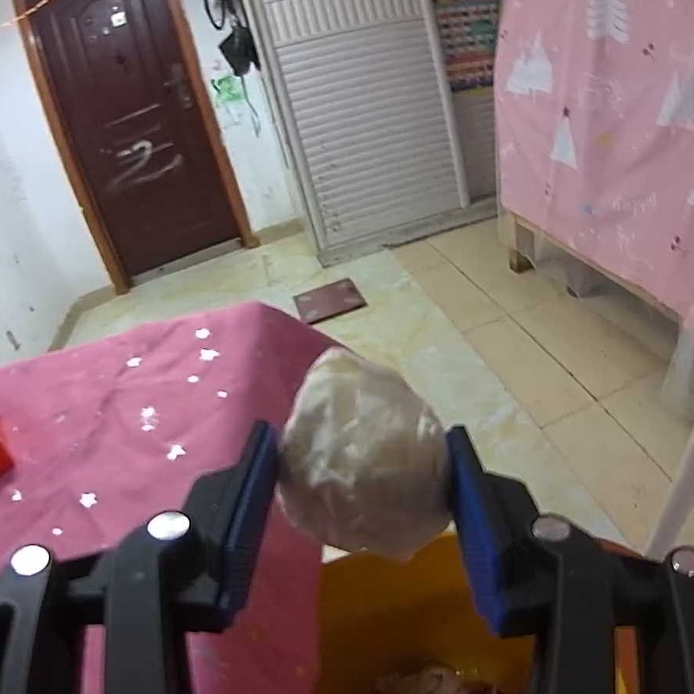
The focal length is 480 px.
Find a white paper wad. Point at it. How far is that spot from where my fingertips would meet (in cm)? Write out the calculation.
Where the fingertips would meet: pixel (362, 457), depth ≈ 12.9 cm
White paper wad: pixel (360, 461), depth ≈ 10.3 cm
Ahead = object depth - fingertip depth = 10.3 - 12.9 = -2.6 cm
Right of the fingertips ≈ -0.1 cm
Down from the fingertips ≈ -0.7 cm
Distance = √(ahead² + right² + down²) = √((-2.6)² + (-0.1)² + (-0.7)²) = 2.7 cm
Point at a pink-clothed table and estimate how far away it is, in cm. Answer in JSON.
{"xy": [102, 457], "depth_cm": 26.6}
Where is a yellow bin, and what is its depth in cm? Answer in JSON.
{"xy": [397, 612], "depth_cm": 32.8}
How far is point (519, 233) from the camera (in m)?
1.70
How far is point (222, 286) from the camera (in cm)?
232.2
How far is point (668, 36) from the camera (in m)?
0.80
